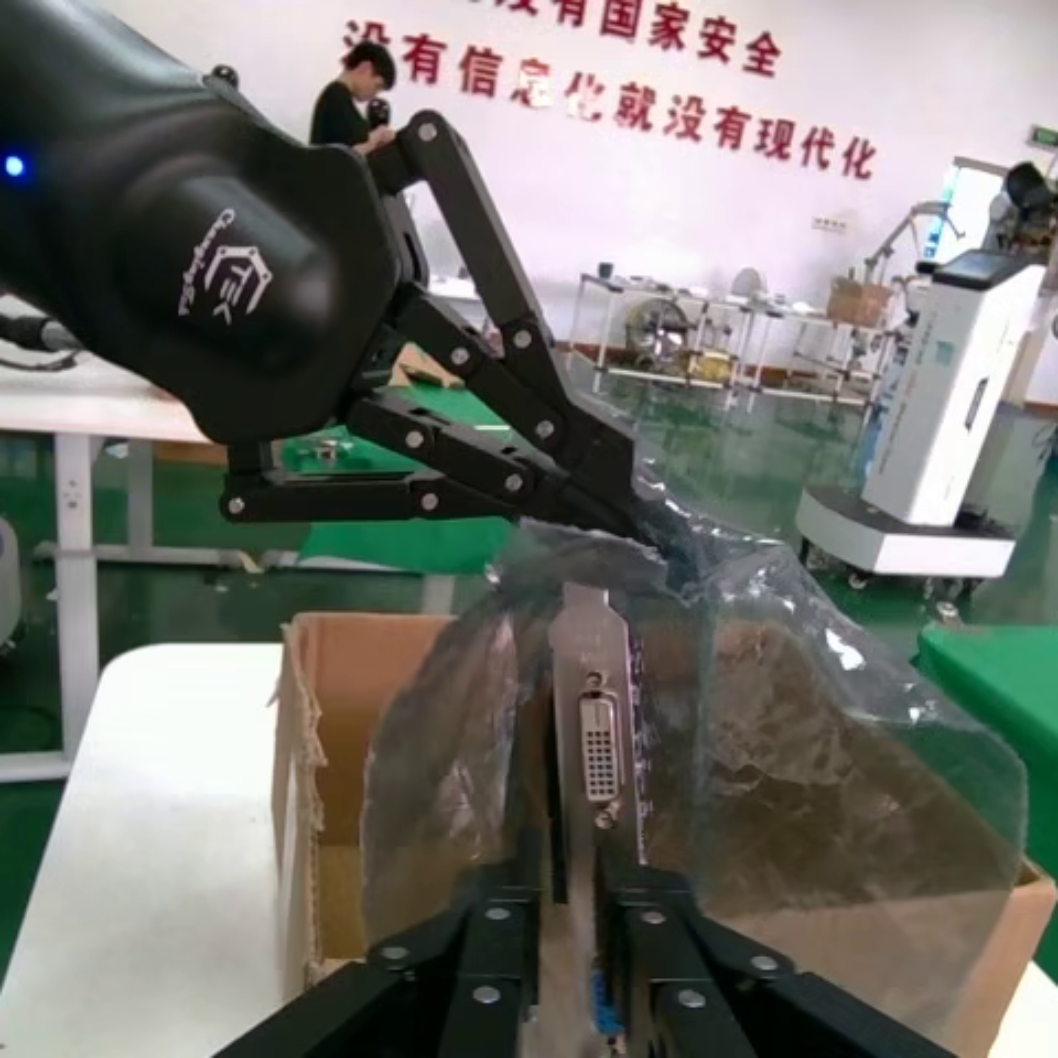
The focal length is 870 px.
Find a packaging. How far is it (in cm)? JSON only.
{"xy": [856, 303], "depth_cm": 524.6}
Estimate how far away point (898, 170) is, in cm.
546.5
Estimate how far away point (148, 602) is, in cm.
212.5
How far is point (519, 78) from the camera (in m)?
4.966
